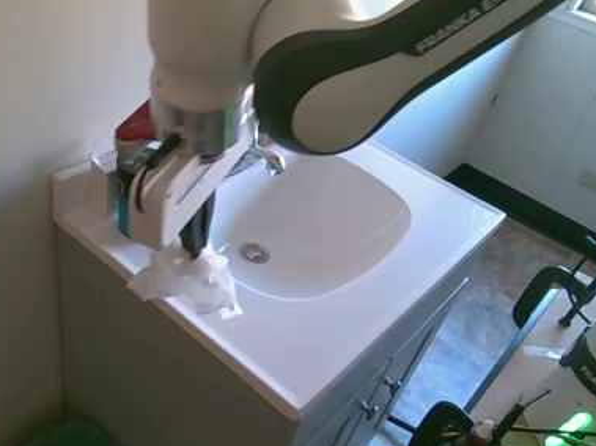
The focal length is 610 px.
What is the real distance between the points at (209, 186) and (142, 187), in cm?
11.6
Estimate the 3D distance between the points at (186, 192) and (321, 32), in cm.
20.5
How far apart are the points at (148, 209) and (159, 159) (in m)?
0.046
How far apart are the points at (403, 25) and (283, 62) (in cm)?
8.0
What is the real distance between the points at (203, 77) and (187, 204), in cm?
13.4
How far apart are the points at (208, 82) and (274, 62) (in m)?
0.088
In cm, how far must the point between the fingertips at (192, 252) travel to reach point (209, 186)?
11.3
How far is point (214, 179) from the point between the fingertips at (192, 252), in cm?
11.4
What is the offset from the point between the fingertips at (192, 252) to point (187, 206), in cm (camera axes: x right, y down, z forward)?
-0.1, -4.2, -12.0
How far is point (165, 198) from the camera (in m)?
0.541
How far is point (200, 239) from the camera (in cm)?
68.6
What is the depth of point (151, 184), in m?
0.536
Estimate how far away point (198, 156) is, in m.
0.569
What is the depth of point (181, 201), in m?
0.576
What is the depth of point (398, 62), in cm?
41.5
